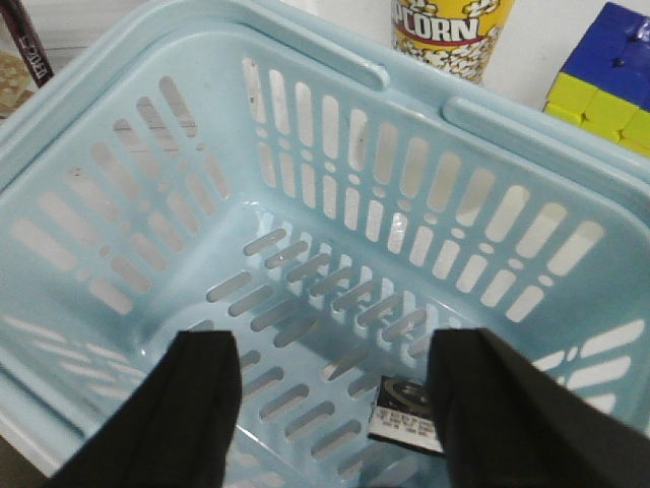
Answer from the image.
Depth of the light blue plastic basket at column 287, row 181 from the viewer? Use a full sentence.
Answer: The camera is separated from the light blue plastic basket at column 287, row 181 by 39 cm.
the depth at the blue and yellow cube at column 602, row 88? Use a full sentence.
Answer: The range from the camera to the blue and yellow cube at column 602, row 88 is 36 cm.
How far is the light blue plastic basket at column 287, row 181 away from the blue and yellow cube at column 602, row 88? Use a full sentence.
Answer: The estimated distance from the blue and yellow cube at column 602, row 88 to the light blue plastic basket at column 287, row 181 is 24 cm.
